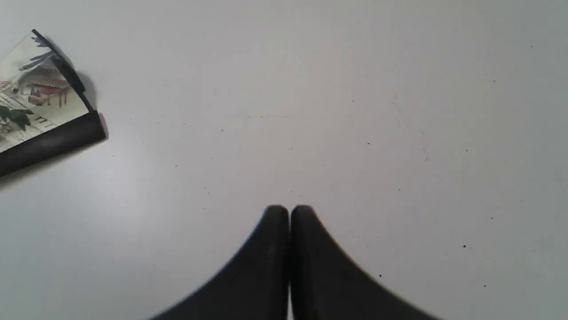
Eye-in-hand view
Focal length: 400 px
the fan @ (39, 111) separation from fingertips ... 36.0 cm
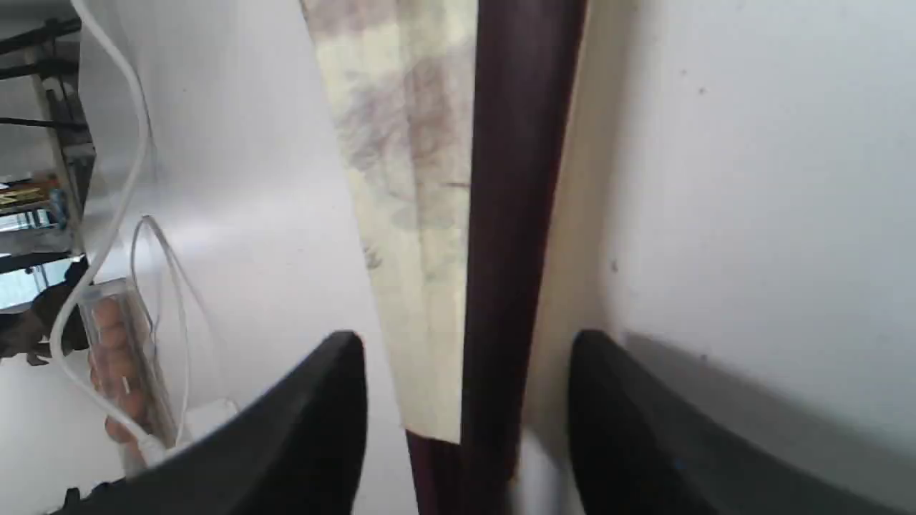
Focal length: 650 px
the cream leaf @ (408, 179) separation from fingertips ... 4.3 cm
